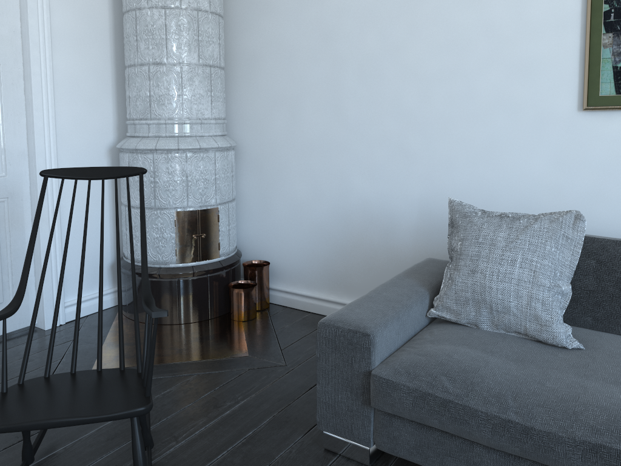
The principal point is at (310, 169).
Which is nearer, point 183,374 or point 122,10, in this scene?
point 183,374

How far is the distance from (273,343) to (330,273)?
1.87 ft

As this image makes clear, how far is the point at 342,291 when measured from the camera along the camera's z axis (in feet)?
10.4

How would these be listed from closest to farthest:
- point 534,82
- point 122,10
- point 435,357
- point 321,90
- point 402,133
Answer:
point 435,357 < point 534,82 < point 402,133 < point 321,90 < point 122,10

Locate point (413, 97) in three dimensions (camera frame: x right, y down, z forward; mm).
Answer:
(548, -378, 2831)

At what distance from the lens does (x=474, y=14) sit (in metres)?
2.62

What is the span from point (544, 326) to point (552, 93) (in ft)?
3.66

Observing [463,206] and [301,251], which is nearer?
[463,206]

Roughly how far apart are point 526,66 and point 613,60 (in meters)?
0.36

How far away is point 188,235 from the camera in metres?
3.11

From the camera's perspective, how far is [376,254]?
303cm

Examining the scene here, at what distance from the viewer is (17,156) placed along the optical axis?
9.67 ft

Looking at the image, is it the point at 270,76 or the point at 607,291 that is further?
the point at 270,76

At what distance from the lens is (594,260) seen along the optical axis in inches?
80.8

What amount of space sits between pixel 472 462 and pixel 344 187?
1.72 metres

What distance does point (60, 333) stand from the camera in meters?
3.00

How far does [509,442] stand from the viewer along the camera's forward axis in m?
1.50

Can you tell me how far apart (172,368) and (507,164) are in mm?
1892

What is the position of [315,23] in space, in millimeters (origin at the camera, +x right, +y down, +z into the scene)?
(27, -856, 3135)

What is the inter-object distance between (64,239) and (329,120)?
5.61ft

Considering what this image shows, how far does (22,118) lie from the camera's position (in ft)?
9.71

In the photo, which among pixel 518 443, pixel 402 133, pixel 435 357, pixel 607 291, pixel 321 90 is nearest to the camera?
pixel 518 443

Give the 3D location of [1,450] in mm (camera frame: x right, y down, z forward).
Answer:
(-1119, 1018, 1934)
